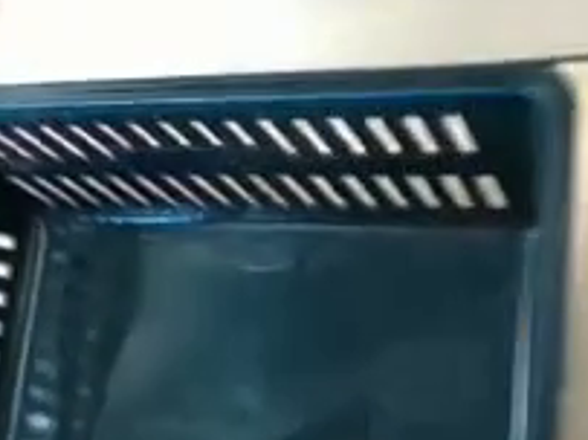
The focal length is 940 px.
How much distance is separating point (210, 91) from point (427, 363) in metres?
0.081

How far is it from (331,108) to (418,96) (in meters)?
0.018

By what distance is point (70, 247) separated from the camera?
25.9 centimetres

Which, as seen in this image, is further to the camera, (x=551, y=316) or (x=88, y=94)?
(x=88, y=94)

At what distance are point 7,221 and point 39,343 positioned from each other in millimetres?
33

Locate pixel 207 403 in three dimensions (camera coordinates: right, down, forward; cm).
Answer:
(-2.1, 4.6, 23.5)

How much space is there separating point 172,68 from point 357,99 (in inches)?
5.67

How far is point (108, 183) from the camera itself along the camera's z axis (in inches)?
8.97

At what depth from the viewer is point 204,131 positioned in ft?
0.616

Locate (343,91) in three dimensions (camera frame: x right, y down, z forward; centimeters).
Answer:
(0.9, -2.2, 16.0)

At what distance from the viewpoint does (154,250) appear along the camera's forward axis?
24.9 cm

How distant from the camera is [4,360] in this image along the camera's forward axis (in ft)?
0.835

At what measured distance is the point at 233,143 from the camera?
0.623 feet

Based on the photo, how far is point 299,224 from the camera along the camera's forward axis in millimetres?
230

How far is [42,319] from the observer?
0.259 metres

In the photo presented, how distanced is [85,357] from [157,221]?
4.1 centimetres

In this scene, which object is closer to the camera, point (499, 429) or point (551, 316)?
point (551, 316)

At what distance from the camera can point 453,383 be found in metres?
0.207

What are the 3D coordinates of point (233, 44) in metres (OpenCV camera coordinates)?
(-0.017, -0.052, 0.286)

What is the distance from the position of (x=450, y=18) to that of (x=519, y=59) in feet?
0.076

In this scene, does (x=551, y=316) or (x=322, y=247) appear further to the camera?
(x=322, y=247)
